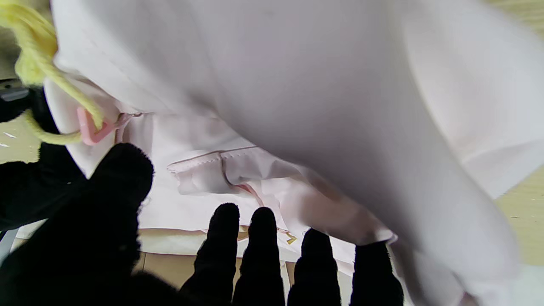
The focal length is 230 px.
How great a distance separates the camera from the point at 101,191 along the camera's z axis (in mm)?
65

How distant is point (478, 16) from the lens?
0.078m

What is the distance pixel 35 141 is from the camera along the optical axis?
33.2cm

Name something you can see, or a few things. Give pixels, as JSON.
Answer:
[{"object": "fabric", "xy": [323, 106]}]
